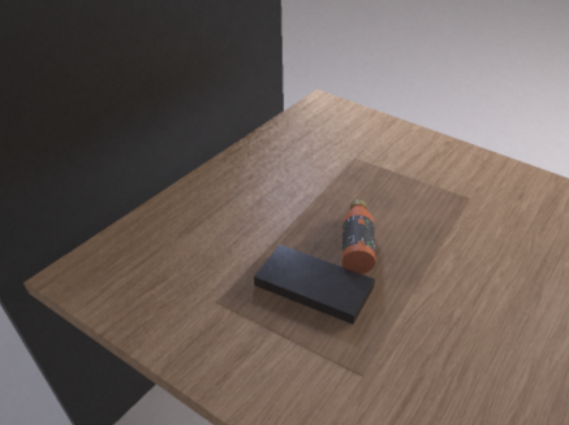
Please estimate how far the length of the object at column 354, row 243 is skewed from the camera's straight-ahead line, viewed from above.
about 7°

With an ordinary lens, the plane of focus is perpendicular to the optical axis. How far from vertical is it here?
about 40°

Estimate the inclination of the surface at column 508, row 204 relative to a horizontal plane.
about 0°

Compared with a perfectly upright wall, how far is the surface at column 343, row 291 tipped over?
about 90°

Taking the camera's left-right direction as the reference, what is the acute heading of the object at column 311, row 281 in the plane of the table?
about 29°

